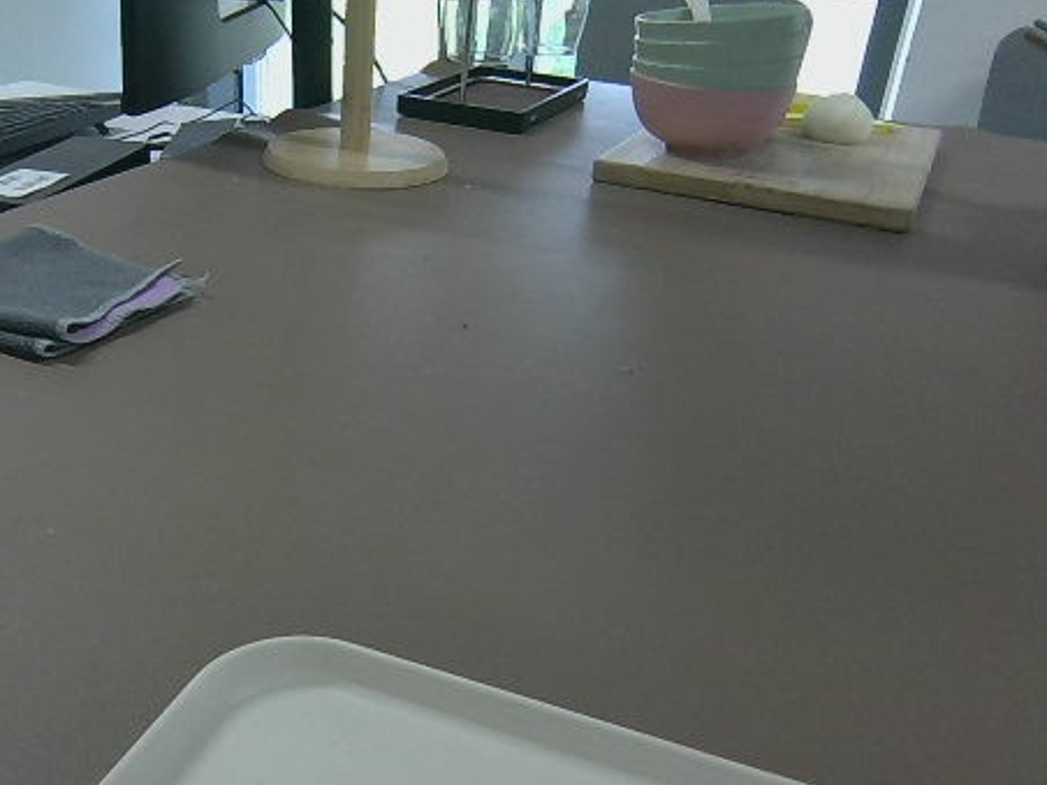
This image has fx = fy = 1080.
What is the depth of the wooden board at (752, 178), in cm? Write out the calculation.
Actual span ≈ 26.0 cm
Edge pixels: (594, 178), (925, 178)
Apparent span = 925 - 594 = 331 px
Depth = focal length · actual span / apparent span = 1080 · 26.0 / 331 = 84.8 cm
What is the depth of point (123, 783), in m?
0.274
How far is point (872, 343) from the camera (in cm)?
58.3
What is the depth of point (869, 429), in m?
0.493
